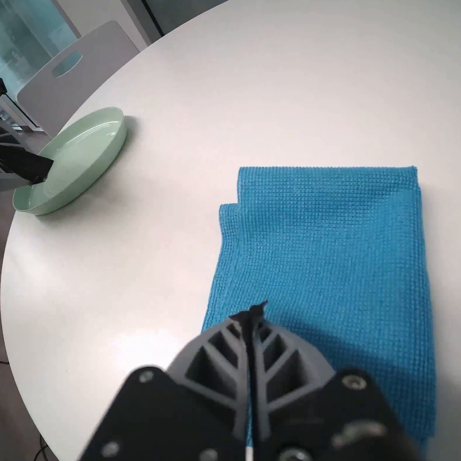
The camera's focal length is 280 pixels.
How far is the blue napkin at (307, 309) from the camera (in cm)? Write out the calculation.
Physical size ≈ 11.8 cm
Endpoints: (206, 309), (431, 309)
Apparent size = 431 - 206 = 225 px
Depth = focal length * physical size / apparent size = 280 * 11.8 / 225 = 14.7 cm
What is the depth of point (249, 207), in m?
0.168
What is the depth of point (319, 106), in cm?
24.6
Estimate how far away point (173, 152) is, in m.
0.287
